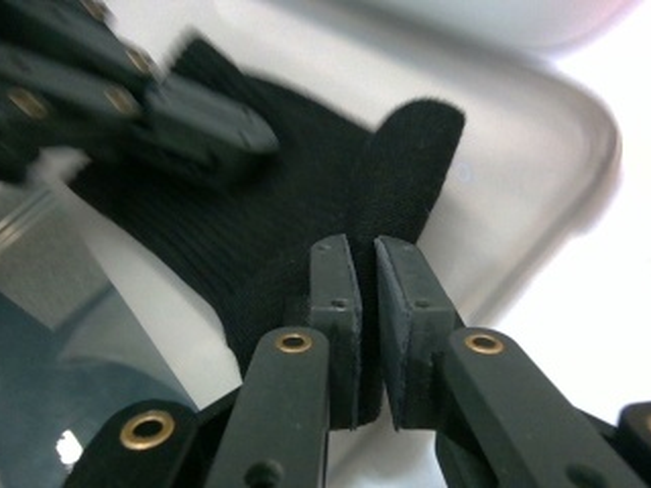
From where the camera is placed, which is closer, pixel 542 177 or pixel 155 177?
pixel 542 177

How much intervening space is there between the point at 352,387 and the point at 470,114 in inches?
4.92

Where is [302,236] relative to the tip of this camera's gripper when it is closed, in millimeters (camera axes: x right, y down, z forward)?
(-15, -9, 16)

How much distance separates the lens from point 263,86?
17.2cm

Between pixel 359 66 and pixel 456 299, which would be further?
pixel 359 66

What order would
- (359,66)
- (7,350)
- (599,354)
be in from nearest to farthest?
(599,354) < (7,350) < (359,66)

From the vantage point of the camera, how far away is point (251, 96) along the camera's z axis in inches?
6.65

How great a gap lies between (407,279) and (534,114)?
0.11 metres

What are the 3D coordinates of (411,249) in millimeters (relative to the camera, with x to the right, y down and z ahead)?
(18, 1, 93)

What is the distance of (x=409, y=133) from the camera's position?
0.383ft

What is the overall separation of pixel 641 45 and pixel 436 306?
0.516ft

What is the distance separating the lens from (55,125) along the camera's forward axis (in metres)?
0.11

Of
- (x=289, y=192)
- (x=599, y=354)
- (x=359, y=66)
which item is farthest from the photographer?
(x=359, y=66)

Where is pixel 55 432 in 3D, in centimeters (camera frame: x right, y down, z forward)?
(-8.7, 6.1, 14.1)

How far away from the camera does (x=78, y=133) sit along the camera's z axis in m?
0.12

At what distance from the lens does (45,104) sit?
0.369 feet

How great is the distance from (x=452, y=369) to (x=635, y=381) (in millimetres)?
78

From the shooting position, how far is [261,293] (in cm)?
11.8

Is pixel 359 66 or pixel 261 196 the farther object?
pixel 359 66

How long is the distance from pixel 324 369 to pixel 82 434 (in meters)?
0.11

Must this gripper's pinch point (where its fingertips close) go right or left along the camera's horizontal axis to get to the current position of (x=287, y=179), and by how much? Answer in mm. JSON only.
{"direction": "left", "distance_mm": 20}

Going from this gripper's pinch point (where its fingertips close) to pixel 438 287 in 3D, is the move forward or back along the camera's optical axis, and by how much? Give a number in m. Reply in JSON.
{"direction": "back", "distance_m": 0.035}

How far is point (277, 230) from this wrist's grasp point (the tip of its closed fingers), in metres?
0.03

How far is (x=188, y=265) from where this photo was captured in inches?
5.59

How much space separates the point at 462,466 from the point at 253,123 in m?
0.11

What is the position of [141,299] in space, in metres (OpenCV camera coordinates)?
(-0.067, 0.020, 0.159)

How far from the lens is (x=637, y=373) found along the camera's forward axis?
112 mm
